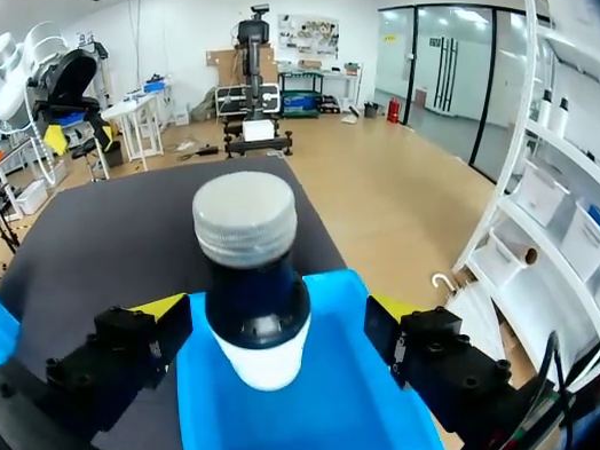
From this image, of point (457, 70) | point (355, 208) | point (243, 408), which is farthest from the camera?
point (457, 70)

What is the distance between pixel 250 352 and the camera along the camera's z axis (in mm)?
114

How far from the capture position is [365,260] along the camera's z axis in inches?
55.84

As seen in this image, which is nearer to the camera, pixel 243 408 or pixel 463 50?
pixel 243 408

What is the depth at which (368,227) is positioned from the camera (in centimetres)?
164.8

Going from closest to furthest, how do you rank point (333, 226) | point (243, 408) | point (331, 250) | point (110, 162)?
point (243, 408)
point (331, 250)
point (333, 226)
point (110, 162)

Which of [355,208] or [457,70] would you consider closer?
[355,208]

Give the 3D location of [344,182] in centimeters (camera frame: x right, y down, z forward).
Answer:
(39.0, -37.1, 209.5)

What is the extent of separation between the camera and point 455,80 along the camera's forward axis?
2.508m

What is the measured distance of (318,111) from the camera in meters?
3.732

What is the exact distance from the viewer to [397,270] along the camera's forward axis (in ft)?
4.411

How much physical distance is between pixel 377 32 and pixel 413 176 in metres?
3.485

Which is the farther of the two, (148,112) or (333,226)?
(148,112)

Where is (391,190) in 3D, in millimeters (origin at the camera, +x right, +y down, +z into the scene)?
(809, -298, 2031)

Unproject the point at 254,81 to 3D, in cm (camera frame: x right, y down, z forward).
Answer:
(-42.4, -137.4, 200.9)

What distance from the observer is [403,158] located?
101.54 inches

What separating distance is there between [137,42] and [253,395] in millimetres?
4599

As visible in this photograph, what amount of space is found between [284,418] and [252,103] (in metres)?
2.457

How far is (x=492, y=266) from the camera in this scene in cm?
96.9

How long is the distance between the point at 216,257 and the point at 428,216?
6.545ft

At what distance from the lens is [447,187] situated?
7.073 feet

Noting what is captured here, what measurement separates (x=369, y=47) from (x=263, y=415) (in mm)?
5197

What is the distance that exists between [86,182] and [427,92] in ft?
16.037
